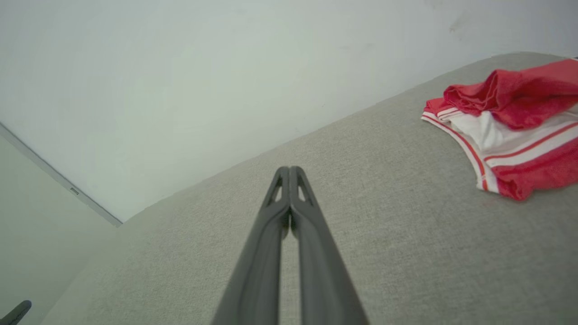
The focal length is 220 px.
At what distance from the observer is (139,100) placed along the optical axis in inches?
27.22

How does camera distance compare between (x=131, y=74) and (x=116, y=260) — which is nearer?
(x=116, y=260)

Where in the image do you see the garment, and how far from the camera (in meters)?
(510, 118), 0.188 meters

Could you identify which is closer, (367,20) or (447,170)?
(447,170)

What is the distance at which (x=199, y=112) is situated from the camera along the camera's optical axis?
690 millimetres

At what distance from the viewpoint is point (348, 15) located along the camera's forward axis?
51.6cm

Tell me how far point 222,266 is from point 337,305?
0.268 metres

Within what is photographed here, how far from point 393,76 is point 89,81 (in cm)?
91.3

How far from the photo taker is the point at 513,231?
0.521 ft

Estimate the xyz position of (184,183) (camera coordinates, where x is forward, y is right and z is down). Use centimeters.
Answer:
(86.4, -40.7, 9.3)

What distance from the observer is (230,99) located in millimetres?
658

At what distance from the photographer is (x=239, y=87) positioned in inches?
25.04

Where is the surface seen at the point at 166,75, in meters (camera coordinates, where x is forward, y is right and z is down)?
(0.638, -0.353, -0.249)

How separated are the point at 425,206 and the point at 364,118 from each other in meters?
0.229

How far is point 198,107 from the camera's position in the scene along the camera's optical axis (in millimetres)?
681

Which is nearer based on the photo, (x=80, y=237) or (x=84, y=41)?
(x=84, y=41)

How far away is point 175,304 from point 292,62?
22.30 inches

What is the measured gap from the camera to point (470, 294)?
14.6 centimetres
